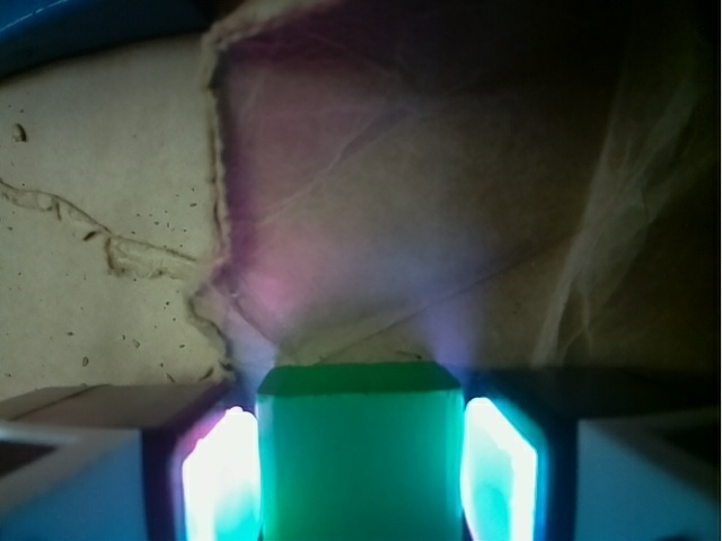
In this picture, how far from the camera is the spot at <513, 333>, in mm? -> 61mm.
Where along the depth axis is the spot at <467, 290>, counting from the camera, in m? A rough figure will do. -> It's about 0.06m away.
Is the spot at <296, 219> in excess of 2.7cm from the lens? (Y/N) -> Y
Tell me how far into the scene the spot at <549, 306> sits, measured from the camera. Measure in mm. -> 60mm, roughly.
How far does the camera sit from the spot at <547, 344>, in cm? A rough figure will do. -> I'd say 6cm.
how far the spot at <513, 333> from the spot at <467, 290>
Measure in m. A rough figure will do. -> They're about 0.01m apart.
